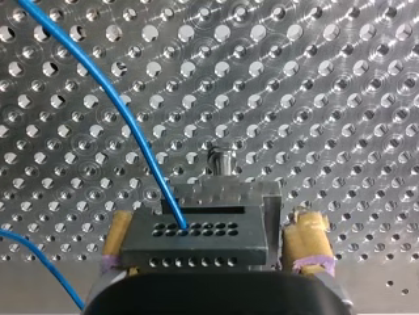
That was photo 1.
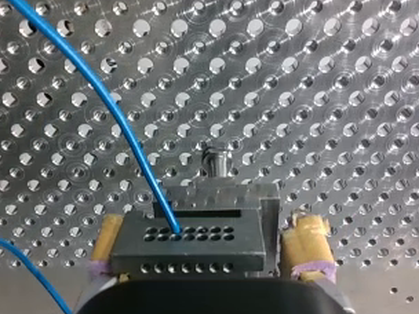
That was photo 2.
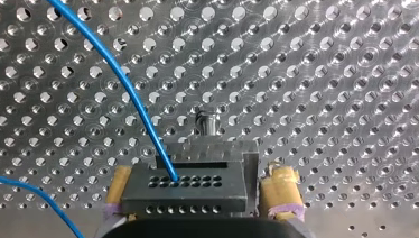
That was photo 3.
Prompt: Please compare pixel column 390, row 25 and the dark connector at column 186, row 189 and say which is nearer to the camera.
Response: The dark connector at column 186, row 189.

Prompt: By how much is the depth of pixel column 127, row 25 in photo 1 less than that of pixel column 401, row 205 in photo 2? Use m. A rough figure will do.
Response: 0.06 metres.

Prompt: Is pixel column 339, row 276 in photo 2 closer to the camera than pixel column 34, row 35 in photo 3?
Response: No.

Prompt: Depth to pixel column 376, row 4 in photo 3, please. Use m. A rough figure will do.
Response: 0.22 metres.

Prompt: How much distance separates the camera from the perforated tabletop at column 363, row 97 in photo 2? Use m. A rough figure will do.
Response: 0.24 metres.

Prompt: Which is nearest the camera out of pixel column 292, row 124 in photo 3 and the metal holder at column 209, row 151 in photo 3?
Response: The metal holder at column 209, row 151 in photo 3.

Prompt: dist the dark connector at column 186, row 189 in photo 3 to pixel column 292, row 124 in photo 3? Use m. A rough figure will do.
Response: 0.17 metres.

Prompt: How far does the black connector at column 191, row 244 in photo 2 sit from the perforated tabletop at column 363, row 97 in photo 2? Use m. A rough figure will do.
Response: 0.17 metres.

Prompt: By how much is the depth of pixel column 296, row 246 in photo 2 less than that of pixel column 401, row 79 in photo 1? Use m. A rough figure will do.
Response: 0.11 metres.

